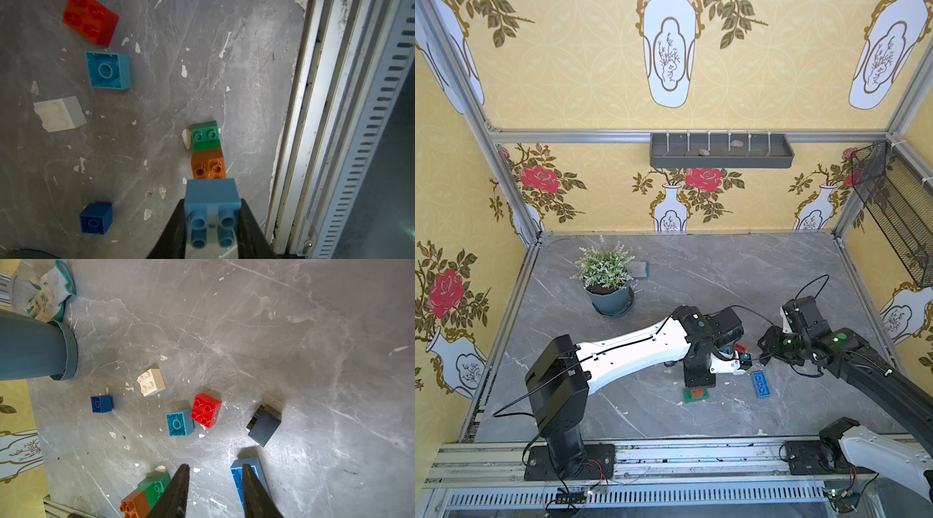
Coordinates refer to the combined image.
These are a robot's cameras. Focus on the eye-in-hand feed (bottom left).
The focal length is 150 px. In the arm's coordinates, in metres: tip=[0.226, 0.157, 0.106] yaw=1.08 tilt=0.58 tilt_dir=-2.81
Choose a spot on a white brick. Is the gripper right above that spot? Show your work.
White brick: at (151, 382)
Spot straight below the gripper: (248, 425)
Gap right in the picture: about -0.143 m
Gap up in the picture: about 0.048 m
Picture right, in the arm's axes = (cos(yaw), sin(yaw)) = (cos(1.08), sin(1.08)) = (0.471, 0.882)
Picture up, in the arm's axes = (-sin(yaw), cos(yaw)) = (-0.882, 0.471)
Move = gap right * picture right + gap up * picture up = -0.143 * (0.471, 0.882) + 0.048 * (-0.882, 0.471) = (-0.110, -0.104) m
Goal = tip + move = (0.226, 0.157) + (-0.110, -0.104) = (0.116, 0.053) m
Length of the move = sqrt((-0.110)^2 + (-0.104)^2) = 0.151 m
Lined up (within 0.02 m)? 0.151 >= 0.02, so no
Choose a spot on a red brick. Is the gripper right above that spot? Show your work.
Red brick: at (205, 410)
Spot straight below the gripper: (248, 425)
Gap right in the picture: about -0.048 m
Gap up in the picture: about 0.018 m
Picture right, in the arm's axes = (cos(yaw), sin(yaw)) = (cos(1.08), sin(1.08)) = (0.471, 0.882)
Picture up, in the arm's axes = (-sin(yaw), cos(yaw)) = (-0.882, 0.471)
Move = gap right * picture right + gap up * picture up = -0.048 * (0.471, 0.882) + 0.018 * (-0.882, 0.471) = (-0.038, -0.034) m
Goal = tip + move = (0.226, 0.157) + (-0.038, -0.034) = (0.188, 0.123) m
Length of the move = sqrt((-0.038)^2 + (-0.034)^2) = 0.051 m
Lined up (within 0.02 m)? 0.051 >= 0.02, so no
